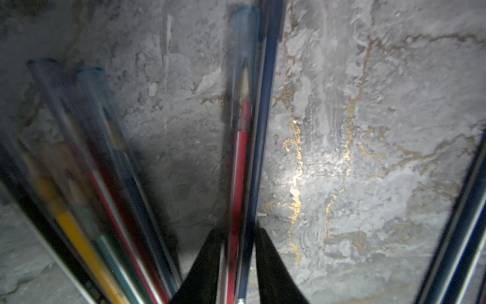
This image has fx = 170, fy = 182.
From the viewpoint of this photo, the red pencil located at (x=240, y=147) is 0.08 m away.
The distance from the fingertips to the blue pencil located at (x=263, y=132) is 0.06 m.
To line the gripper up with the red pencil located at (x=240, y=147), it should move 0.00 m right and 0.05 m up.
